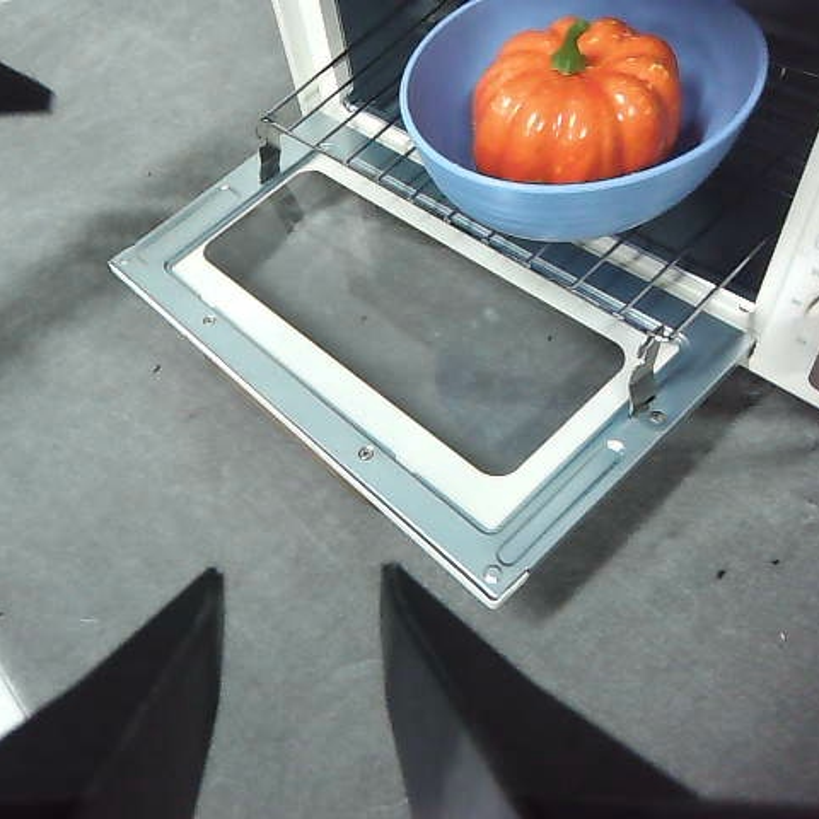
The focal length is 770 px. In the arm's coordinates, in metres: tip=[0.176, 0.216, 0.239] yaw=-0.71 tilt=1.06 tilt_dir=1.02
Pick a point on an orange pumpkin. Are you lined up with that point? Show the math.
Orange pumpkin: pixel (579, 101)
Going straight down, the gripper lands: below the image
Offset right in the image ≈ 0.090 m
Offset up in the image ≈ 0.221 m
Image right, in the arm's axes = (cos(yaw), sin(yaw)) = (cos(-0.71), sin(-0.71)) = (0.758, -0.652)
Image up, in the arm's axes = (-sin(yaw), cos(yaw)) = (0.652, 0.758)
Move = offset right * image right + offset up * image up = 0.090 * (0.758, -0.652) + 0.221 * (0.652, 0.758) = (0.212, 0.109) m
New position = tip + move = (0.176, 0.216) + (0.212, 0.109) = (0.388, 0.325) m
Distance to move = sqrt(0.212^2 + 0.109^2) = 0.238 m
Lined up (within 0.02 m)? 0.238 >= 0.02, so no
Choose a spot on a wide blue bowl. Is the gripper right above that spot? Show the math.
Wide blue bowl: pixel (719, 43)
Going straight down, the gripper lands: below the image
Offset right in the image ≈ 0.147 m
Offset up in the image ≈ 0.243 m
Image right, in the arm's axes = (cos(yaw), sin(yaw)) = (cos(-0.71), sin(-0.71)) = (0.758, -0.652)
Image up, in the arm's axes = (-sin(yaw), cos(yaw)) = (0.652, 0.758)
Move = offset right * image right + offset up * image up = 0.147 * (0.758, -0.652) + 0.243 * (0.652, 0.758) = (0.270, 0.088) m
New position = tip + move = (0.176, 0.216) + (0.270, 0.088) = (0.446, 0.304) m
Distance to move = sqrt(0.270^2 + 0.088^2) = 0.284 m
Lined up (within 0.02 m)? 0.284 >= 0.02, so no
